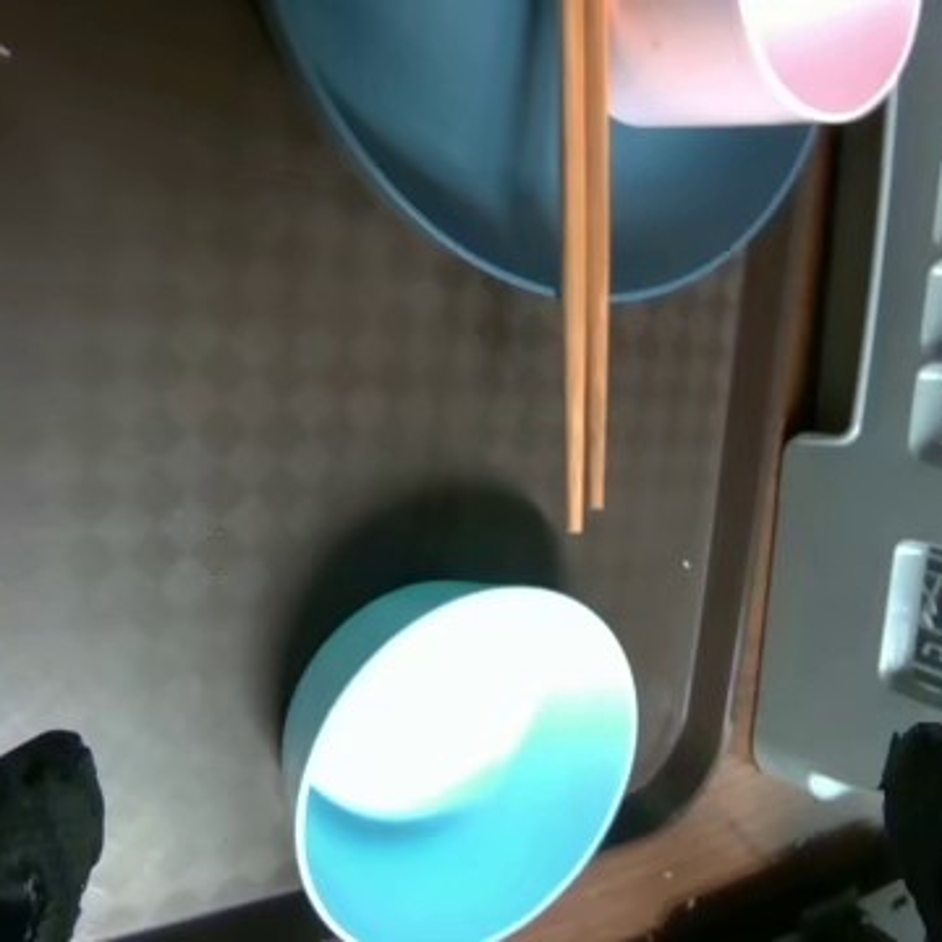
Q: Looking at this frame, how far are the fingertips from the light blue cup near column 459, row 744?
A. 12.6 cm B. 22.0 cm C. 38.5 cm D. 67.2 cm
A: B
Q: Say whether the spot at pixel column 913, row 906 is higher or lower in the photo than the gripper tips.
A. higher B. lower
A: B
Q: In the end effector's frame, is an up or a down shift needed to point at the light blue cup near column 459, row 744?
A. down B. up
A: A
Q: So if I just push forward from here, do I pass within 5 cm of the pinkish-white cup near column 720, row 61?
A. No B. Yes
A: A
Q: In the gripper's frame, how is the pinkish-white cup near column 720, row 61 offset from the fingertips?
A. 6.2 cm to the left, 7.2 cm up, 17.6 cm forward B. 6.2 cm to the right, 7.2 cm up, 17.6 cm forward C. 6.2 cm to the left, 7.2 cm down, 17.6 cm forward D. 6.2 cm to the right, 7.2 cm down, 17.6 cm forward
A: B
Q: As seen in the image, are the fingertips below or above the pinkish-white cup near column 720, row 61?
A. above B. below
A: B
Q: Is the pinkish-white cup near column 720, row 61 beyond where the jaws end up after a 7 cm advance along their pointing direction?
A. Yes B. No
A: A
